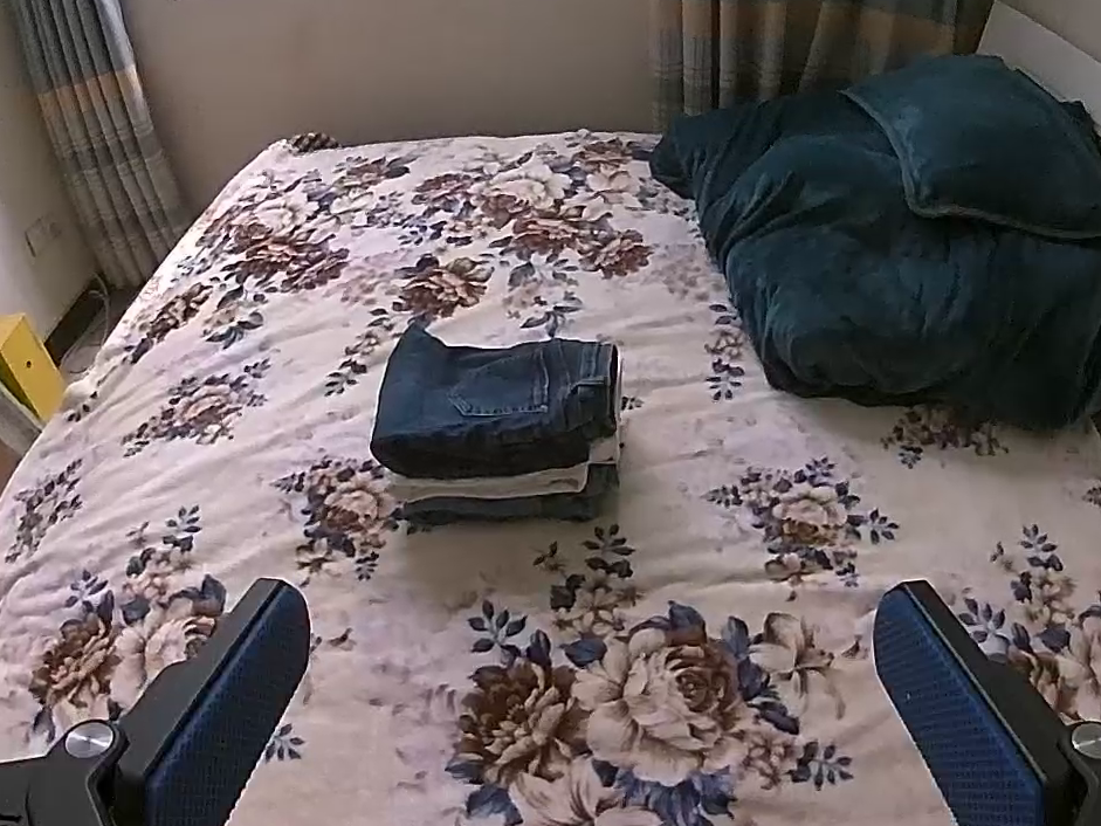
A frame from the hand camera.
The longest side of the jeans at (461, 410) is approximately 269 mm.
The estimated distance from the floral blanket at (597, 796) to the jeans at (461, 410) is 426 mm.
